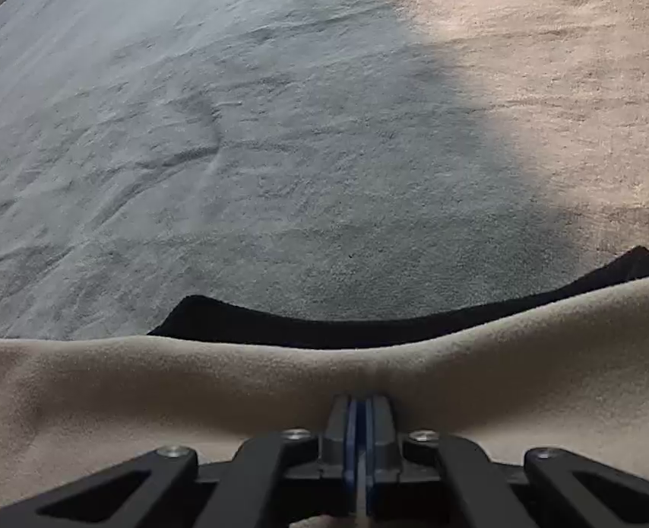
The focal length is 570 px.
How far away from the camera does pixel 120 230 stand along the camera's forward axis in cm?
27.0

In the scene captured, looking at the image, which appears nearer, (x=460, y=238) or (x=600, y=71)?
(x=460, y=238)

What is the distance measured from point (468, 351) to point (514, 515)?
0.191 feet

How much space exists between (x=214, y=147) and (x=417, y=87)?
0.350 feet

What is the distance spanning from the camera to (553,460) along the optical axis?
0.082 metres

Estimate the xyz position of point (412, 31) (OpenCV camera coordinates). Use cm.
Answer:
(4.5, -12.5, 28.2)

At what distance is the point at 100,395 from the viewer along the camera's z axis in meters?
0.164

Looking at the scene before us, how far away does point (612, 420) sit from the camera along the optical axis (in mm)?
103

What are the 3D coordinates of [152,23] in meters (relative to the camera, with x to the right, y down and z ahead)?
(-0.161, -0.219, 0.469)

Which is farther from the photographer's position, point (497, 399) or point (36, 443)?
point (36, 443)

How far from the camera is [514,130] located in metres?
0.207

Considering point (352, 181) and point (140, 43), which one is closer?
point (352, 181)

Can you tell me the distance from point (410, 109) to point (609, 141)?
89 mm

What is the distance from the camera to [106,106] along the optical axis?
383mm

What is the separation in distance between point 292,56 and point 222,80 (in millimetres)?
47

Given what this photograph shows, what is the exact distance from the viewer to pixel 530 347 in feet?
0.385

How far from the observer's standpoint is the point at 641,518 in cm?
6.5

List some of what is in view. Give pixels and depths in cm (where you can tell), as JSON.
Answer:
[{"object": "black garment", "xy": [401, 331]}, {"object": "beige fleece", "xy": [593, 377], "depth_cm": 10.9}]
